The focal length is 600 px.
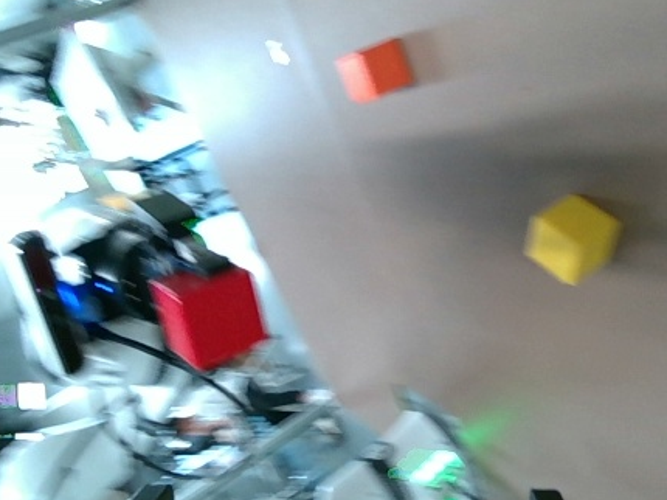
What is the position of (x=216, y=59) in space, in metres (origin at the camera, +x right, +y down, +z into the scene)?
(-0.219, -0.359, 1.189)

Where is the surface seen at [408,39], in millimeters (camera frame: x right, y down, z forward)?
(79, -218, 631)

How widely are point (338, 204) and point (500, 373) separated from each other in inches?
15.27

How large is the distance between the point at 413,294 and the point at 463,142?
0.34m

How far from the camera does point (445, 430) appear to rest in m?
1.09

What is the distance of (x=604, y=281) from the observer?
0.54 m

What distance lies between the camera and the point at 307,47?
2.746ft

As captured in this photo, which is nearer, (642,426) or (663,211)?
(663,211)

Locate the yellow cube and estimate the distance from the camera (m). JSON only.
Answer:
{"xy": [574, 239], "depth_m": 0.478}

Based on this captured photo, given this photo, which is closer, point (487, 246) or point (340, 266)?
point (487, 246)

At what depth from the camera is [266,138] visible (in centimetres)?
116.2

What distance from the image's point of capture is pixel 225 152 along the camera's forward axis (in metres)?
1.45

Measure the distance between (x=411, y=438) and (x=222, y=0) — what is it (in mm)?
809

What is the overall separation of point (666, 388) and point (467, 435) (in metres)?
0.53

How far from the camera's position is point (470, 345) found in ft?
2.74

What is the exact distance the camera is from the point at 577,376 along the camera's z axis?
0.65 m

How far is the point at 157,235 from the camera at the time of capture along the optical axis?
1.548ft

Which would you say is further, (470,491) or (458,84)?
(470,491)
